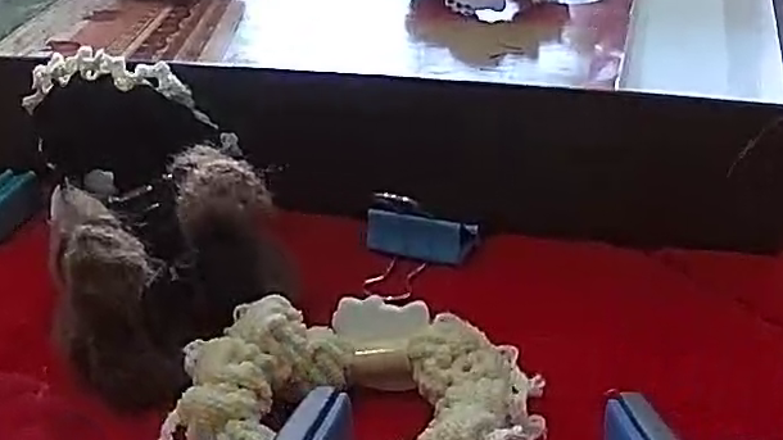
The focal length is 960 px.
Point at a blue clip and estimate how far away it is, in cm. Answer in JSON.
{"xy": [395, 226], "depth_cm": 23.5}
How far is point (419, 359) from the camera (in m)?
0.189
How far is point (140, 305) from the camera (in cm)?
18.5
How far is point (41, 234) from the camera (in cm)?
24.7
